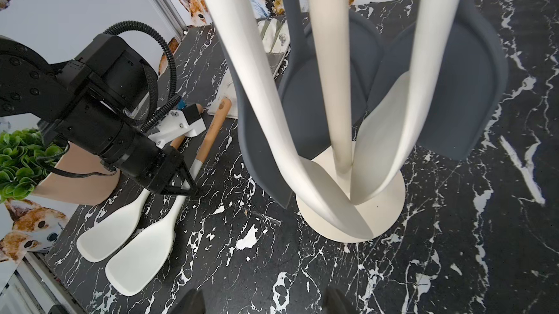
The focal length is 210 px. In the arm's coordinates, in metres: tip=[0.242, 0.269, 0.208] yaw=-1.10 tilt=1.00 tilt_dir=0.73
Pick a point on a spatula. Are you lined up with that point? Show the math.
Spatula: at (143, 258)
Going straight down, the gripper lands at: (327, 300)
Gap right in the image ≈ -0.280 m
Gap up in the image ≈ 0.053 m
Image right, in the arm's axes = (cos(yaw), sin(yaw)) = (cos(-1.10), sin(-1.10)) = (0.454, -0.891)
Image up, in the arm's axes = (-sin(yaw), cos(yaw)) = (0.891, 0.454)
Move = gap right * image right + gap up * image up = -0.280 * (0.454, -0.891) + 0.053 * (0.891, 0.454) = (-0.080, 0.274) m
Target = tip + move = (0.242, 0.269) + (-0.080, 0.274) = (0.162, 0.543) m
Length of the move = sqrt((-0.080)^2 + 0.274^2) = 0.285 m
Lined up (within 0.02 m)? 0.285 >= 0.02, so no
